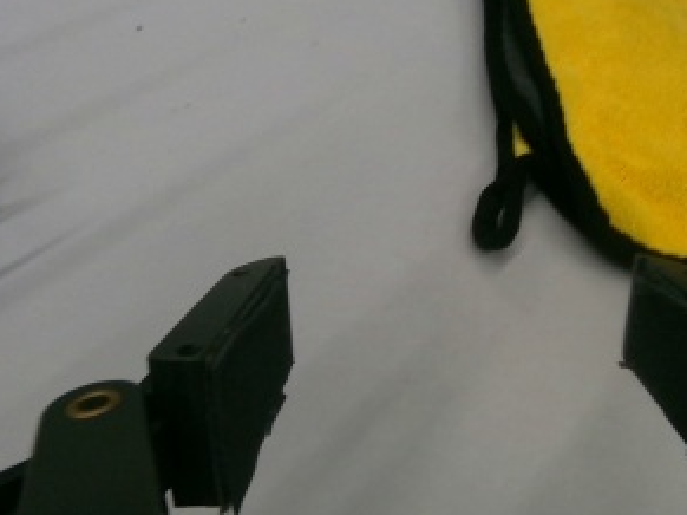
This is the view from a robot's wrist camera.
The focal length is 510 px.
> What's the z-distance of the spot at pixel [645, 183] from the camera? In inches, please. Use a full sentence.
Looking through the camera, the spot at pixel [645, 183] is about 7.7 in away.
> Find the distance between the spot at pixel [409, 350] and the camera. In inches, please. Use a full sentence.
By my estimate, the spot at pixel [409, 350] is 6.8 in from the camera.
> What is the depth value of the spot at pixel [305, 440]? In inches, please. Use a full sentence.
The z-distance from the camera to the spot at pixel [305, 440] is 6.2 in.
> Estimate depth: the spot at pixel [402, 289]. In inches, please. Use a full sentence.
The z-distance from the camera to the spot at pixel [402, 289] is 7.3 in.
> Estimate the extra distance from the camera to the spot at pixel [492, 204] compared with the spot at pixel [371, 395]. In inches, please. Use a full sentence.
The spot at pixel [492, 204] sits deeper in the scene than the spot at pixel [371, 395], by 1.1 in.
> Camera distance of the spot at pixel [589, 232]? In inches, please. Use a full sentence.
The range from the camera to the spot at pixel [589, 232] is 7.5 in.
